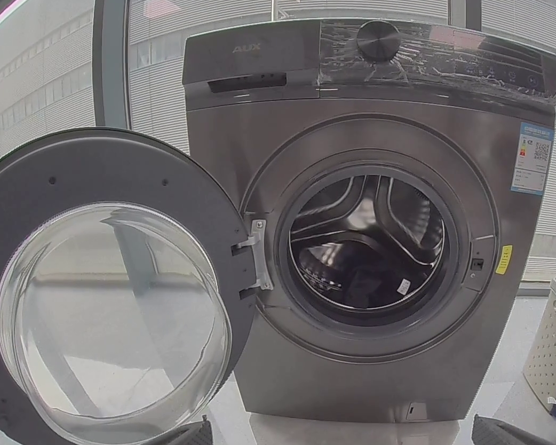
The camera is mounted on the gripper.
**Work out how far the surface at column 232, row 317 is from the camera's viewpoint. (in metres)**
0.438 metres from the camera.

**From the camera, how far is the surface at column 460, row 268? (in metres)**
It's about 0.406 metres away.

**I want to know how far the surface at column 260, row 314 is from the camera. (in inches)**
Maybe 20.6 inches.

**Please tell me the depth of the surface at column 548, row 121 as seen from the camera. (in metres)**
Looks like 0.303 metres.

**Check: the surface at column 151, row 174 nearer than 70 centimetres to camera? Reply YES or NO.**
YES

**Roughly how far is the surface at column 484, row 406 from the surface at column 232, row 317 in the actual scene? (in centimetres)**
It comes to 74.1 centimetres.

